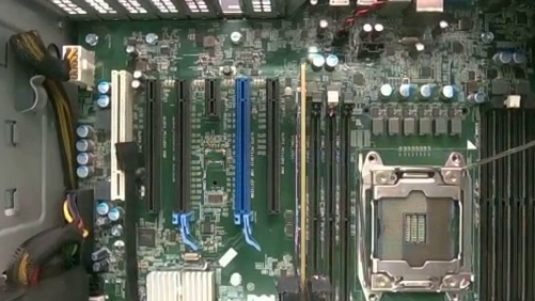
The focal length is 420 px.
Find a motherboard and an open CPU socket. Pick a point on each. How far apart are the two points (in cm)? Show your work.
Motherboard: pixel (213, 184), depth ≈ 28.8 cm
Open CPU socket: pixel (414, 226), depth ≈ 28.2 cm
Difference across the image ≈ 13.9 cm
Depth difference = 28.8 − 28.2 = 0.6 cm
Total distance = √(difference across the image² + depth difference²) = √(13.9² + 0.6²) = 13.9 cm
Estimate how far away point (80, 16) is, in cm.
28.1
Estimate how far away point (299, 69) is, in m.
0.287
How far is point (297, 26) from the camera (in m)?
0.287
